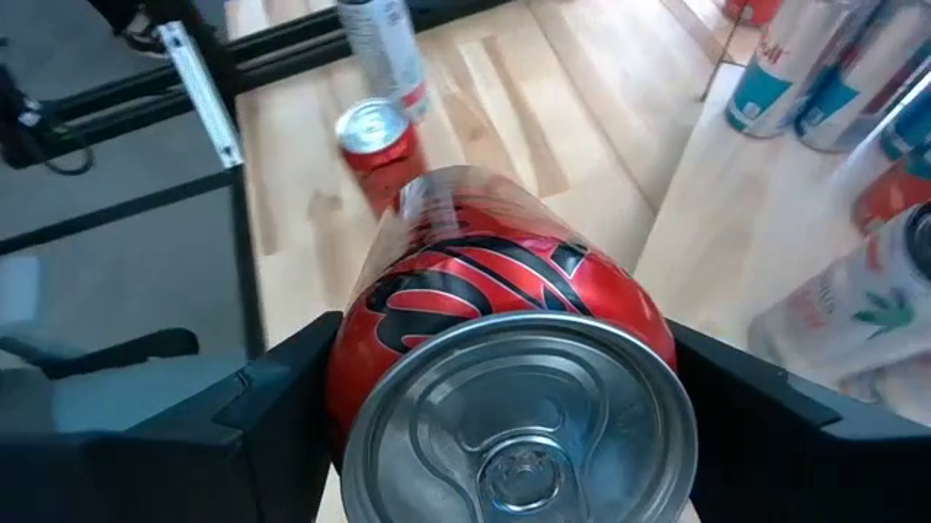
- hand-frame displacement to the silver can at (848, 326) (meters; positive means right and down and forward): 0.183, 0.059, 0.113
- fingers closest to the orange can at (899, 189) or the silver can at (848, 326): silver can
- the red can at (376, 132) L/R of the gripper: left
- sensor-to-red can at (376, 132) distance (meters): 0.362
